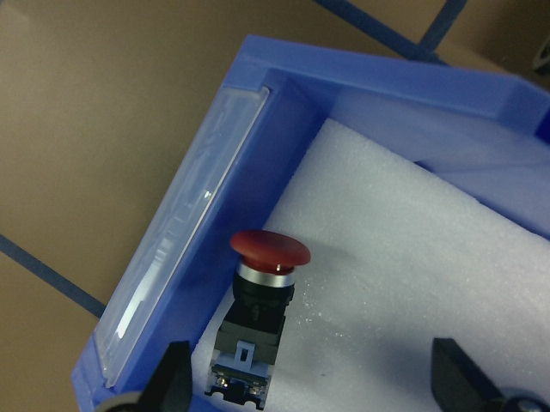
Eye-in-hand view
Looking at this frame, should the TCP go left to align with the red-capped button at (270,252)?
Yep
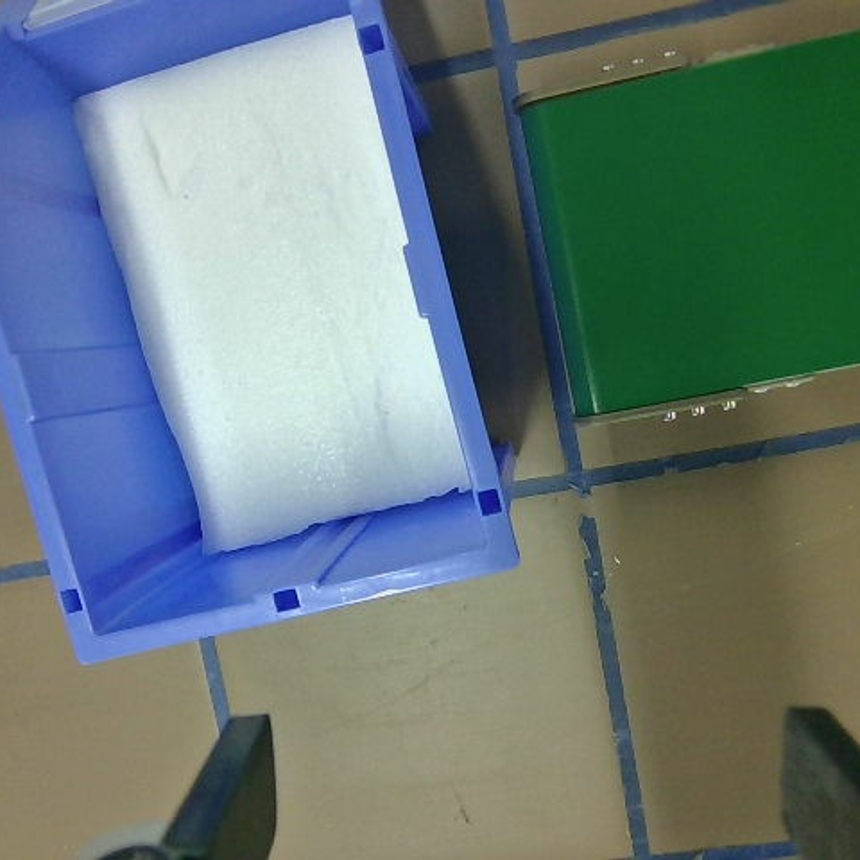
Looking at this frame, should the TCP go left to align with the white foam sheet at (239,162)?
Yep
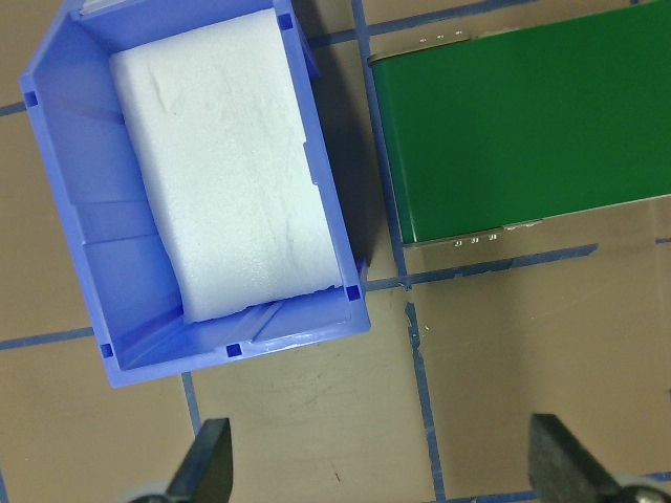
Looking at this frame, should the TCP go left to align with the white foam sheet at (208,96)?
Yep
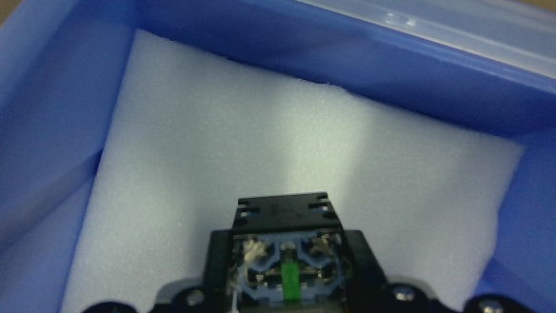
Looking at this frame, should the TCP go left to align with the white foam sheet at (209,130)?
Yep
